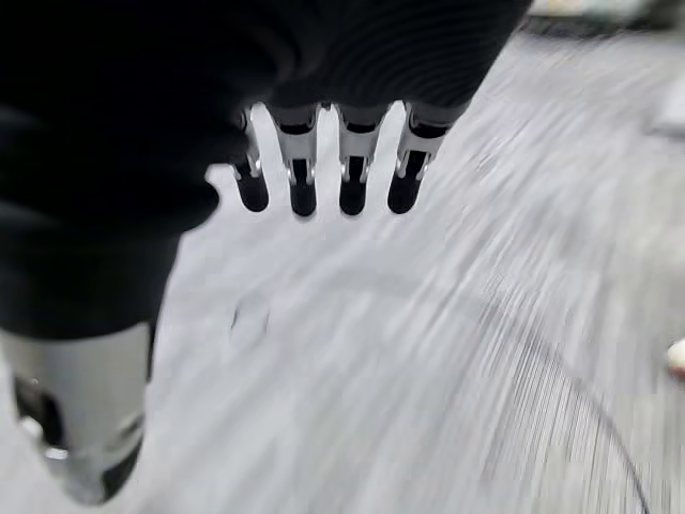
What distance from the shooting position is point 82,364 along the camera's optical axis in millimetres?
73

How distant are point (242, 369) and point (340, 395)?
90 millimetres

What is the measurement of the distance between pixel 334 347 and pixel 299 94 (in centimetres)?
25.0

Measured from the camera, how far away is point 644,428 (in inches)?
9.34

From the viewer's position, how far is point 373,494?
22.6 centimetres

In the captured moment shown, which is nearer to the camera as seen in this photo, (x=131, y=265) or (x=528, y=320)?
(x=131, y=265)

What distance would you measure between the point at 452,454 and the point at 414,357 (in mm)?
77

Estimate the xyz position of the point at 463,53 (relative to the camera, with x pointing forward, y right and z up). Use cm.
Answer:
(7.1, 2.9, 4.6)

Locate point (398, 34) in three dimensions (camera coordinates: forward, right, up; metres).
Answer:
(0.065, 0.014, 0.046)

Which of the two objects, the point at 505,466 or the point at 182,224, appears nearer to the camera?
the point at 182,224

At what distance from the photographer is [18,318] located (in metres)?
0.06

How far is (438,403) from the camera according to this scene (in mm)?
263

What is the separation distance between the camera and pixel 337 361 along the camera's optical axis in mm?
294

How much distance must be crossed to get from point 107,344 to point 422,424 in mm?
237

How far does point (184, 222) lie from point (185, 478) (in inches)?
9.86

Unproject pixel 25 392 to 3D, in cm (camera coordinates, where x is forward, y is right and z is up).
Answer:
(7.5, -6.7, -2.7)

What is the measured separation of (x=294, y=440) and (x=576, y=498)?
0.19m

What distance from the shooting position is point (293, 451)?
24.9 centimetres

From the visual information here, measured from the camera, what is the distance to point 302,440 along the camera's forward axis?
0.832 ft

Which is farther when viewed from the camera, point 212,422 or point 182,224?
point 212,422

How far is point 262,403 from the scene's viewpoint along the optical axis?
10.84 inches
